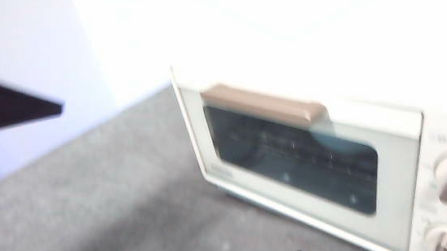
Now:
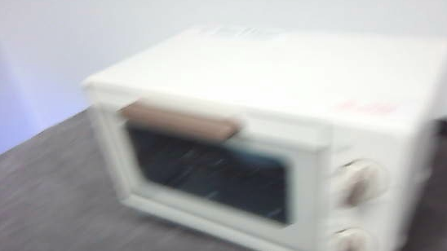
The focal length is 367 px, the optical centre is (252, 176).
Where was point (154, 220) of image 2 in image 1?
[228, 199]
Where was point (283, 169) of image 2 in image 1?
[370, 156]
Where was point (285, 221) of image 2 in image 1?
[367, 211]
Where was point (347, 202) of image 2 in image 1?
[439, 197]
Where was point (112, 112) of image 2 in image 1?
[191, 92]
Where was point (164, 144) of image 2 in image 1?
[241, 126]
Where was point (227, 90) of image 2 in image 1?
[309, 70]
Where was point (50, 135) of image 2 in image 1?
[132, 111]
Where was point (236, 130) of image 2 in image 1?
[318, 115]
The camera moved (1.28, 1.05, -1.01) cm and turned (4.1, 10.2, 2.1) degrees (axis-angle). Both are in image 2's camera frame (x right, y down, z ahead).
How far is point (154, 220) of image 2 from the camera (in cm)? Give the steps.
In image 1: (228, 199)
Lens distortion: small
Without the rotation = (228, 199) rotated by (-4.1, -10.2, -2.1) degrees = (162, 229)
Disparity in y = 229 - 220 = 9 px, too small to triangulate
Depth by eye ≈ 52.5 cm
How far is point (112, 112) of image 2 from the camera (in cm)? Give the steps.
In image 1: (191, 92)
Lens distortion: small
Without the rotation = (191, 92) rotated by (-4.1, -10.2, -2.1) degrees = (120, 120)
Disparity in x = 120 - 112 = 8 px, too small to triangulate
Depth by eye ≈ 42.6 cm
